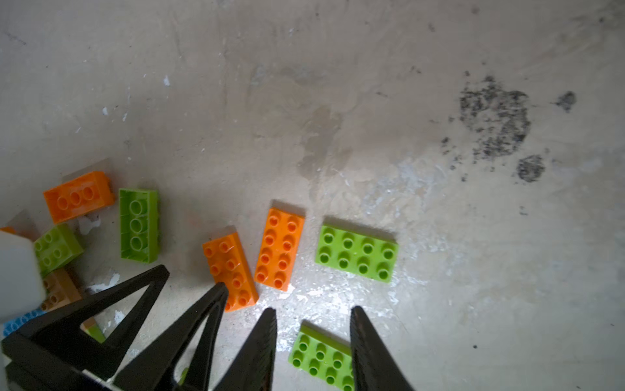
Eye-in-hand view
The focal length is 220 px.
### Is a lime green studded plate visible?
yep

